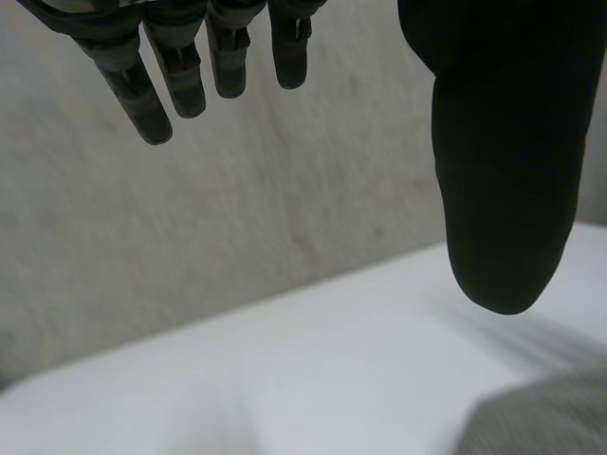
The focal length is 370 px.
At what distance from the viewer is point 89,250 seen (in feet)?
2.11

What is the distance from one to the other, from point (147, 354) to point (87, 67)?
1.546ft

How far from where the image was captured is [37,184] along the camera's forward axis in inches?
23.53

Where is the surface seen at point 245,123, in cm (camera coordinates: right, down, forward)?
(-10.7, -19.4, 67.2)

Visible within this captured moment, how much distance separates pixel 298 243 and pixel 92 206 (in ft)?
1.25

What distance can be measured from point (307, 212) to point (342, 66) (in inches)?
11.36

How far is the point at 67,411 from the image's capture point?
1.683 feet

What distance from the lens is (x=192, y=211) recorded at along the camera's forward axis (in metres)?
0.68

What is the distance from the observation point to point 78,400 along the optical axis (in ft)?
1.75

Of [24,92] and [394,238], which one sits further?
[394,238]

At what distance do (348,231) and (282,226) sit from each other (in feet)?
0.49

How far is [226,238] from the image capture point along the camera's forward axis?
0.71 metres

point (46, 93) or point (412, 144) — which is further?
point (412, 144)

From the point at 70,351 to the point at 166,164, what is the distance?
0.38 metres

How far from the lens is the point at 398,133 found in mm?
782

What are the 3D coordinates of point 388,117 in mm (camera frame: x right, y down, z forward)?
(173, -234, 764)

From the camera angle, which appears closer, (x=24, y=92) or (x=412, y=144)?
(x=24, y=92)

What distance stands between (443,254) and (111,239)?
2.130ft

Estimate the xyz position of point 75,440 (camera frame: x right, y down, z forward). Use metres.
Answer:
(-0.284, 0.261, 0.458)

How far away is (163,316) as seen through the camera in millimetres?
708

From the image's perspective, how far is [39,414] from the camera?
1.707ft
